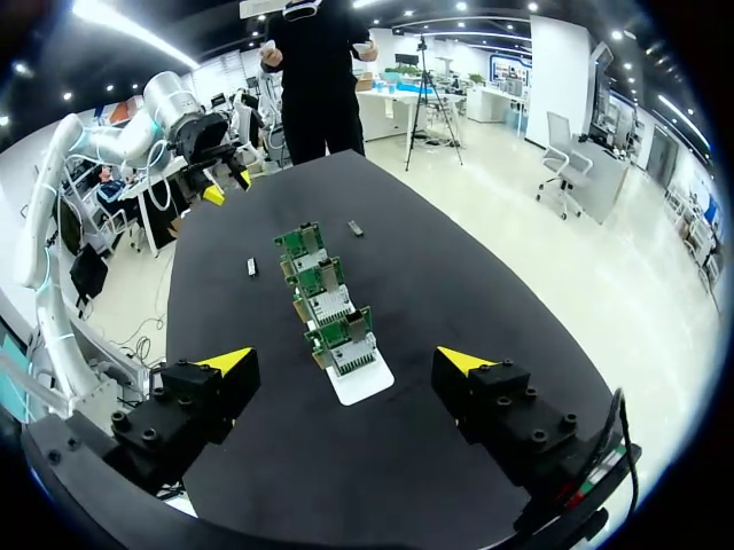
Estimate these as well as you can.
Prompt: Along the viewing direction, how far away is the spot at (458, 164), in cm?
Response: 231.9 centimetres

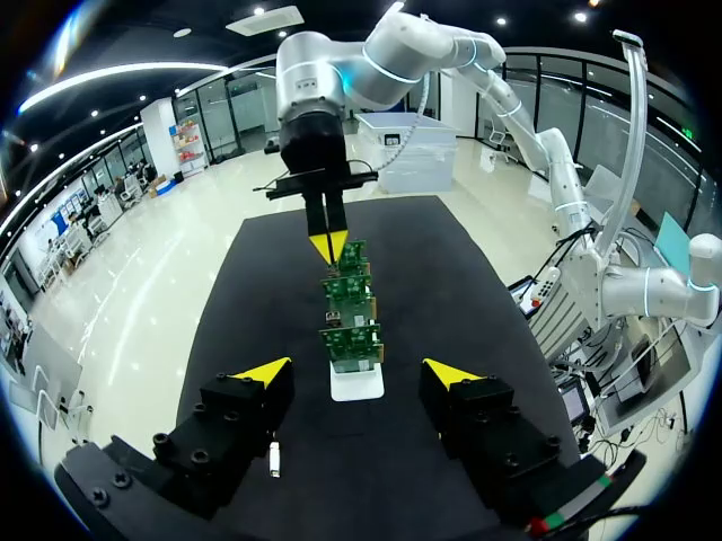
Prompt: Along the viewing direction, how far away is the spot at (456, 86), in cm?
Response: 380.5 centimetres

